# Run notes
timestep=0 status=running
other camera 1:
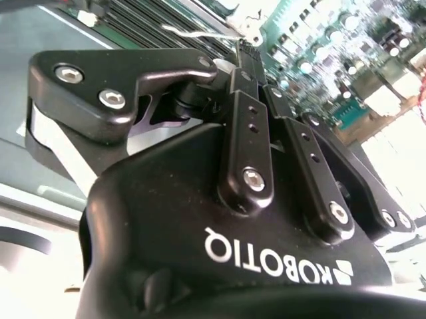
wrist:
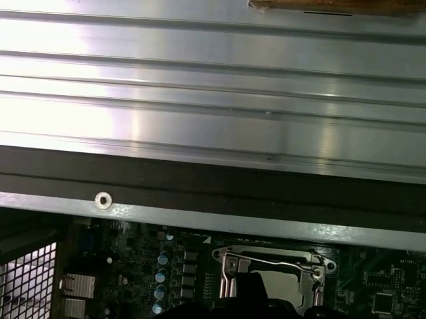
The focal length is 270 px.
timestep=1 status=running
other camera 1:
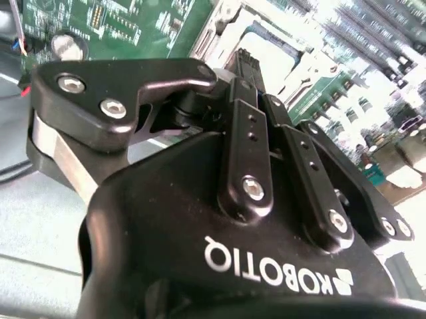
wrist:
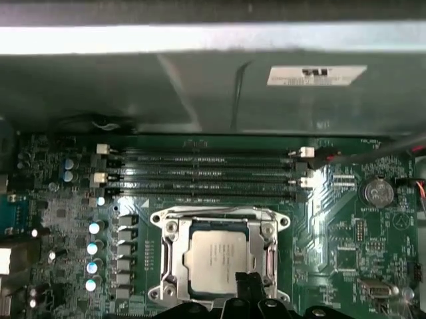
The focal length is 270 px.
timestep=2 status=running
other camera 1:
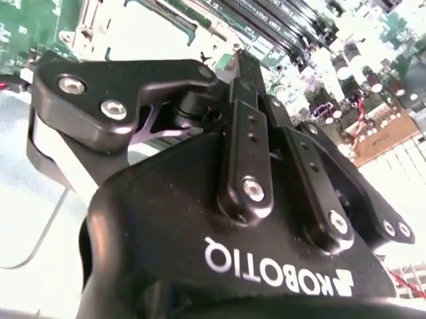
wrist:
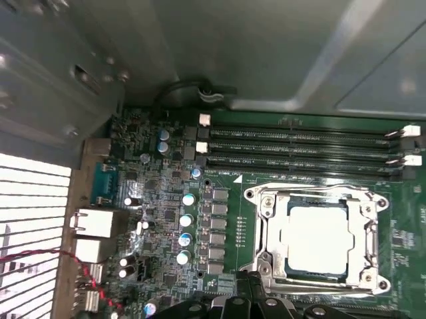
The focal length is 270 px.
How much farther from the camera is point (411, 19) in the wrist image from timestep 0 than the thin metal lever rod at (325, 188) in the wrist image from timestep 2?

1.9 inches

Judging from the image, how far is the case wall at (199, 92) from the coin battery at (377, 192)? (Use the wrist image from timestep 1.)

5.9 inches

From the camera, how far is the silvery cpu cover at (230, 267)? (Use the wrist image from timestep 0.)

8.5 inches

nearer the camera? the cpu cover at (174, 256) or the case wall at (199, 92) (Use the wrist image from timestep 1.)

the case wall

